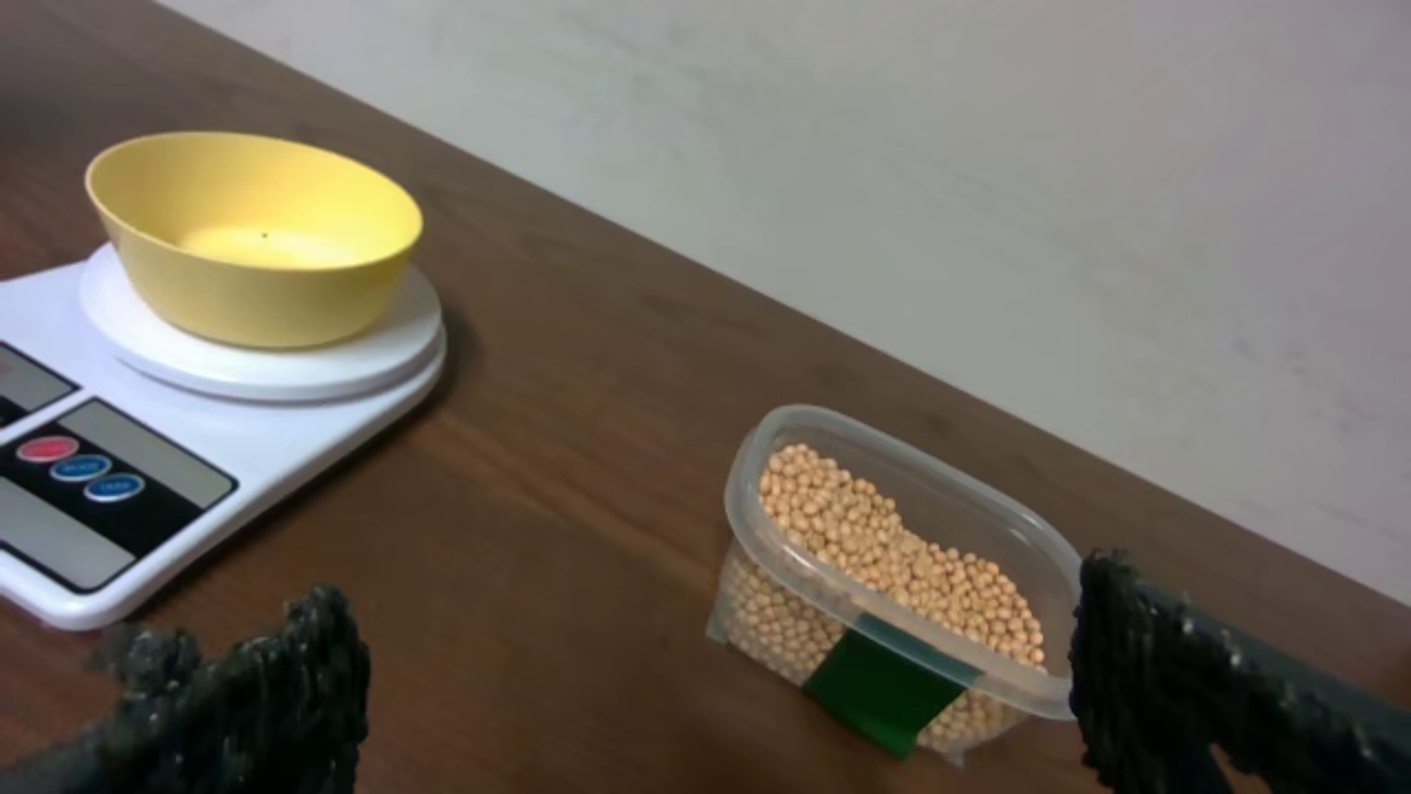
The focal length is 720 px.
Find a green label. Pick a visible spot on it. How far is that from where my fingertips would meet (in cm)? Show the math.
Where the fingertips would meet: pixel (697, 656), depth ≈ 9.5 cm
Green label: pixel (869, 684), depth ≈ 26.7 cm
Ahead = object depth - fingertip depth = 26.7 - 9.5 = 17.2 cm
Right of the fingertips ≈ 6.4 cm
Down from the fingertips ≈ 7.4 cm
Total distance = √(ahead² + right² + down²) = √(17.2² + 6.4² + 7.4²) = 19.8 cm
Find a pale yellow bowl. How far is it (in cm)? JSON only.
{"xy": [261, 230], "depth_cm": 33.8}
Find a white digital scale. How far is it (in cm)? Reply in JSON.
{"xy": [168, 428], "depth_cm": 26.1}
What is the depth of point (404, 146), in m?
0.609
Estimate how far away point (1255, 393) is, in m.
0.540
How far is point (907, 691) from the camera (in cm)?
26.1
